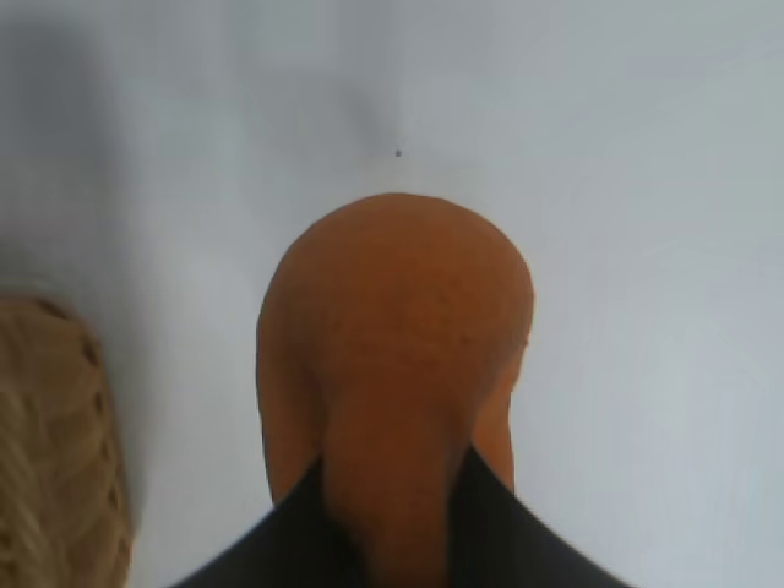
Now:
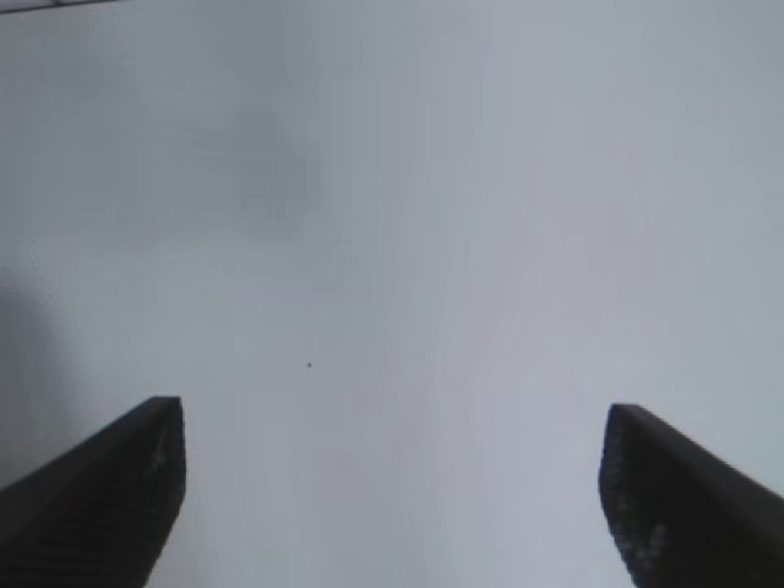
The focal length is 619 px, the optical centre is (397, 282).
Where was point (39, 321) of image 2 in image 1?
[110, 62]
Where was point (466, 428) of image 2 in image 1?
[605, 260]
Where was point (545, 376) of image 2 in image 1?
[727, 205]
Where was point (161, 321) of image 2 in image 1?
[246, 77]
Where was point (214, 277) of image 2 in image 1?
[315, 27]
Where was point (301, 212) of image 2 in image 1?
out of view
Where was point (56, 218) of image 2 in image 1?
out of view
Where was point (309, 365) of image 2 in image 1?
[416, 155]
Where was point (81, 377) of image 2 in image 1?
[150, 136]
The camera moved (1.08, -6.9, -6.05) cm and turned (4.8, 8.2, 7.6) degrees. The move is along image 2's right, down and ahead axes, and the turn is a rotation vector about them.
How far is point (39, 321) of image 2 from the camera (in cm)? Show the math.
In image 1: (110, 62)
Lens distortion: small
Without the rotation = (110, 62) rotated by (-4.8, -8.2, -7.6) degrees = (-23, 151)
Parallax in y = 151 − 321 = -170 px
Pixels from centre = 151 − 282 = -131 px
Depth = (focal length × move down − pixels from centre × move ahead) ÷ parallax = (619 × (-6.9) − (-131) × (-6.05)) ÷ (-170) = (-4271.1 − 792.55) ÷ (-170) = -5063.65 ÷ (-170) = 29.8 cm
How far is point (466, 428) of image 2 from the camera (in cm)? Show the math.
In image 1: (605, 260)
Lens distortion: small
Without the rotation = (605, 260) rotated by (-4.8, -8.2, -7.6) degrees = (509, 291)
Parallax in y = 291 − 428 = -137 px
Pixels from centre = 291 − 282 = 9 px
Depth = (focal length × move down − pixels from centre × move ahead) ÷ parallax = (619 × (-6.9) − 9 × (-6.05)) ÷ (-137) = (-4271.1 − (-54.45)) ÷ (-137) = -4216.65 ÷ (-137) = 30.8 cm
